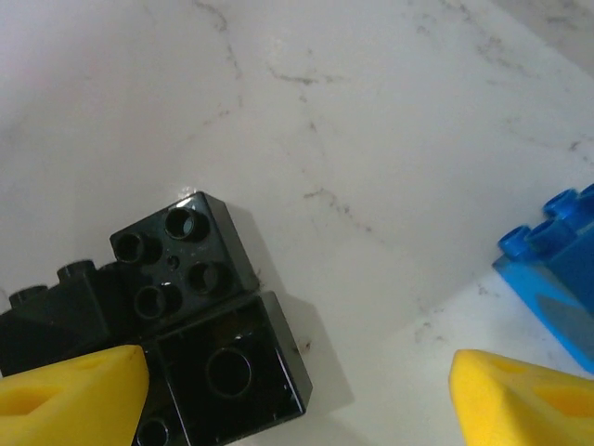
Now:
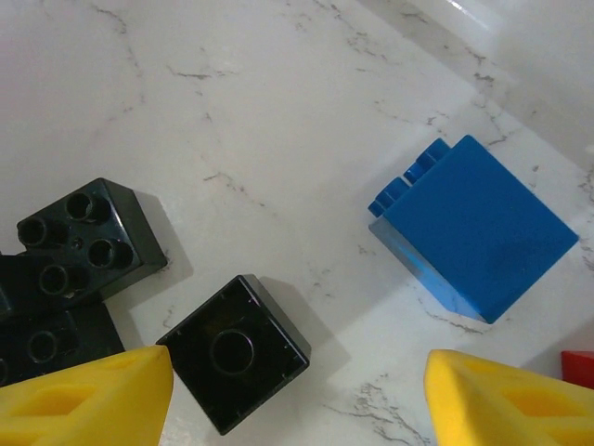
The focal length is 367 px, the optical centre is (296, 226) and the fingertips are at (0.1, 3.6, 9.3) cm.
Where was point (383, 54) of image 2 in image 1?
[520, 65]
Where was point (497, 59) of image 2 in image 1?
out of view
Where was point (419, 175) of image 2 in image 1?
[584, 222]
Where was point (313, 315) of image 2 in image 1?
[420, 359]
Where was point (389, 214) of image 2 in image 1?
[554, 265]
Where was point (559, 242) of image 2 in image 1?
out of view
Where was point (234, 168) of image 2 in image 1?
[338, 185]
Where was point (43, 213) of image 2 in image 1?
[139, 226]
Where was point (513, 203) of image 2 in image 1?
out of view
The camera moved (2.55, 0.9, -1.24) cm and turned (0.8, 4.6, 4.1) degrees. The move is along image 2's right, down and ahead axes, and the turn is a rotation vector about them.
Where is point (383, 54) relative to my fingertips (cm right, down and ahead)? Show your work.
Same point in image 1: (520, 65)
Lens distortion: small
With the camera's turn undone = (520, 65) rotated by (-0.8, -4.6, -4.1) degrees = (469, 64)
Parallax in x = 469 − 383 = 86 px
Pixels from centre = 469 − 296 = 173 px
Depth = (focal length × move right − pixels from centre × move ahead) / parallax = (367 × 2.55 − 173 × (-1.24)) / 86 = (935.85 − (-214.52)) / 86 = 1150.37 / 86 = 13.4 cm
Right of the camera = (x − centre x) × depth / focal length = (383 − 296) × 13.4 / 367 = 3.2 cm
Down from the camera = (y − centre y) × depth / focal length = (54 − 226) × 13.4 / 367 = -6.3 cm
From the fingertips = (right, down, depth) − fingertips = (3.2, -6.3, 13.4) − (0.1, 3.6, 9.3) = (3.1, -9.9, 4.1) cm
Would closing now pinch that exact spot? no
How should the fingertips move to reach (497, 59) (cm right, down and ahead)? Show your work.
Same point in image 1: out of view, so can't triangulate
Depth by eye ≈ 12.8 cm
Right of the camera = (x − centre x) × depth / focal length = (497 − 296) × 12.8 / 367 = 7.0 cm
Down from the camera = (y − centre y) × depth / focal length = (59 − 226) × 12.8 / 367 = -5.8 cm
From the fingertips = (right, down, depth) − fingertips = (7.0, -5.8, 12.8) − (0.1, 3.6, 9.3) = (6.9, -9.4, 3.5) cm
Would closing now pinch that exact spot? no
